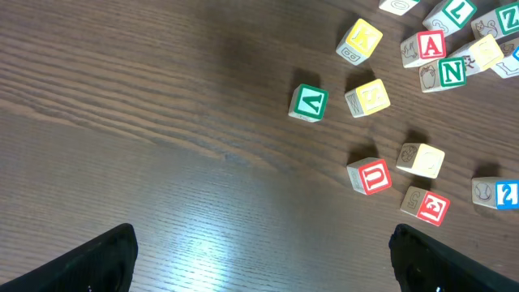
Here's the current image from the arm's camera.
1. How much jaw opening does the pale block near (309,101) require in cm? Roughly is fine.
3
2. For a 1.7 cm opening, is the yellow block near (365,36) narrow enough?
No
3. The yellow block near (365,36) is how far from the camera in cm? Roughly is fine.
27
